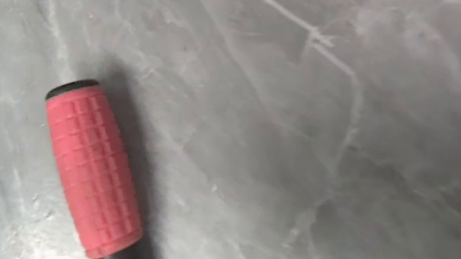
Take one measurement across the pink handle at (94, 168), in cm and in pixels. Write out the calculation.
Physical size ≈ 2.3 cm
Edges: (60, 178), (127, 159)
Size in the image = sqrt((127 - 60)^2 + (178 - 159)^2) = 70 px
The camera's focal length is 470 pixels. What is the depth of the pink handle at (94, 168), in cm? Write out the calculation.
Depth = focal length * physical size / size in the image = 470 * 2.3 / 70 = 15.4 cm
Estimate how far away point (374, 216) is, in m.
0.166
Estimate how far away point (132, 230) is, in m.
0.161
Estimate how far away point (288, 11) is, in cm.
17.7
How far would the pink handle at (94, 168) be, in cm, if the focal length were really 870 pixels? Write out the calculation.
Depth = focal length * physical size / size in the image = 870 * 2.3 / 70 = 28.6 cm
